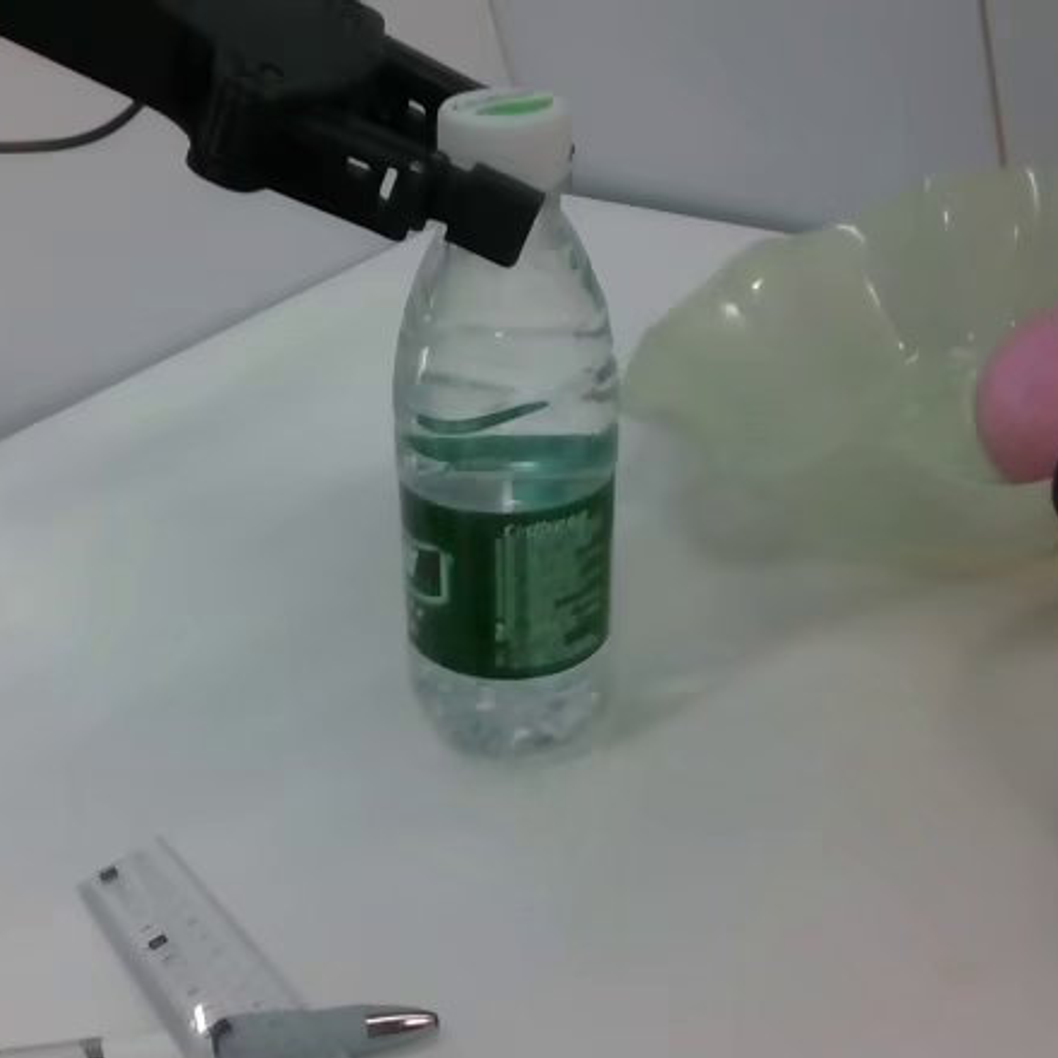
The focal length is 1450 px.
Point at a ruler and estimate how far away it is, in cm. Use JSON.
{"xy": [229, 987], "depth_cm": 38.4}
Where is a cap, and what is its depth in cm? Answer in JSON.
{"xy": [498, 123], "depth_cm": 33.6}
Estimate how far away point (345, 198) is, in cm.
34.1
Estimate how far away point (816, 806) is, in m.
0.37
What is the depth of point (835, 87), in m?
0.62
